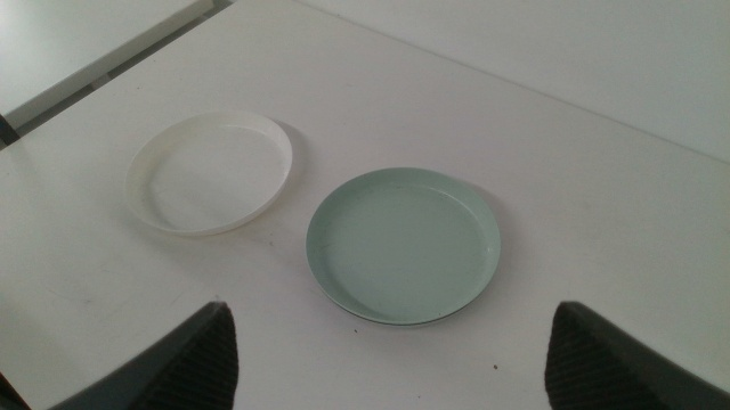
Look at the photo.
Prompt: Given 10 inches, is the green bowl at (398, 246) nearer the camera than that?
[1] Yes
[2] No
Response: 2

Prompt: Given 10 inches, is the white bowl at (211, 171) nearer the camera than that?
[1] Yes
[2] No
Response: 2

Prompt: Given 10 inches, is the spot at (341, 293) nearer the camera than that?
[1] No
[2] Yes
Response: 1

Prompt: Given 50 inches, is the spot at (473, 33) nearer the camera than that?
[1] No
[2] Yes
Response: 2

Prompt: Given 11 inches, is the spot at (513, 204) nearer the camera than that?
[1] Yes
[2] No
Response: 2

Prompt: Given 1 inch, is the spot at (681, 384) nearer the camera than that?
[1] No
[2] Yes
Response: 1

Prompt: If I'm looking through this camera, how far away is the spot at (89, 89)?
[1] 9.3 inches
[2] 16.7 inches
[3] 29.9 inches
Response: 3

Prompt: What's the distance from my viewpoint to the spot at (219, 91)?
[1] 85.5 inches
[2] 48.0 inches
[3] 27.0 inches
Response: 3

